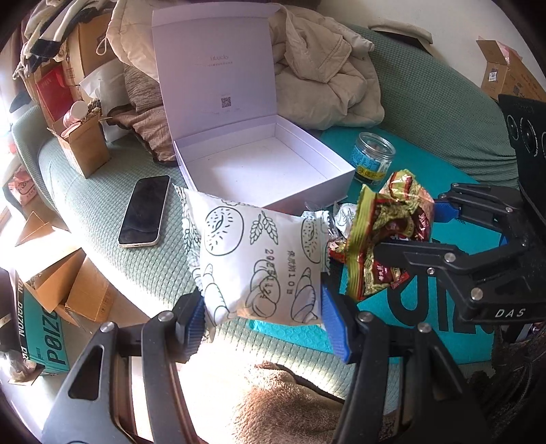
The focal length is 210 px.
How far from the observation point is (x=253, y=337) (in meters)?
0.202

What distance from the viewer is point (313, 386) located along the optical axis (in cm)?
18.4

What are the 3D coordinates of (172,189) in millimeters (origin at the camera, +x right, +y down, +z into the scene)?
(-160, -51, 329)

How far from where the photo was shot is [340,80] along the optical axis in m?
0.437

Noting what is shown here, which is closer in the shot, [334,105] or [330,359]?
[330,359]

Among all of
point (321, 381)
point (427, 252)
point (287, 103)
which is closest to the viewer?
point (427, 252)

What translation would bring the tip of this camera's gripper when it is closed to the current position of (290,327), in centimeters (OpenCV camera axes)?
(2.5, 8.0, 7.0)

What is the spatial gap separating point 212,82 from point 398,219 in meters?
0.360

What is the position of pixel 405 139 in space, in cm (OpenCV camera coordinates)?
(45.6, -26.2, 54.1)

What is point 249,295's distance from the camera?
0.273ft

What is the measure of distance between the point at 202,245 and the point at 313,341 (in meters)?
0.170

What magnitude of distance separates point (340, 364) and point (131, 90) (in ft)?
2.033

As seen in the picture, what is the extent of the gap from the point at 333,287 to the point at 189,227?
0.079 m

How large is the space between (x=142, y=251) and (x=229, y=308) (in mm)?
231

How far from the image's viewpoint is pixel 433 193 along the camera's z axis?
38.1 cm

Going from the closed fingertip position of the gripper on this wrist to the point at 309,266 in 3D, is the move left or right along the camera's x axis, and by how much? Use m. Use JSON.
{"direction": "right", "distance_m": 0.021}

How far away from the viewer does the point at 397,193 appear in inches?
4.03

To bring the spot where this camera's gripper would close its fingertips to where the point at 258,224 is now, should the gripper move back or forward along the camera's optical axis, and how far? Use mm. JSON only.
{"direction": "back", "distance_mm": 32}

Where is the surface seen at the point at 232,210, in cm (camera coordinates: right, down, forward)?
(-1.7, -0.4, 10.0)

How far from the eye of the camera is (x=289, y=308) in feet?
0.299

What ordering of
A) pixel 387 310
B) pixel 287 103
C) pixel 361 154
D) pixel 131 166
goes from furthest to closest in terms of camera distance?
pixel 287 103
pixel 131 166
pixel 361 154
pixel 387 310

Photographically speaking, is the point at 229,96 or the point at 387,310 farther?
the point at 229,96

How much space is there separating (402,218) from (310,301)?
0.221 feet

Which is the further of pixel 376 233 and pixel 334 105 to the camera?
pixel 334 105

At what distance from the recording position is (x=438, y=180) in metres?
0.419

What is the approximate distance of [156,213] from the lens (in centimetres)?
28.6

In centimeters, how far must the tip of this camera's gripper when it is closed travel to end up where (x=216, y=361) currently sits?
13.7
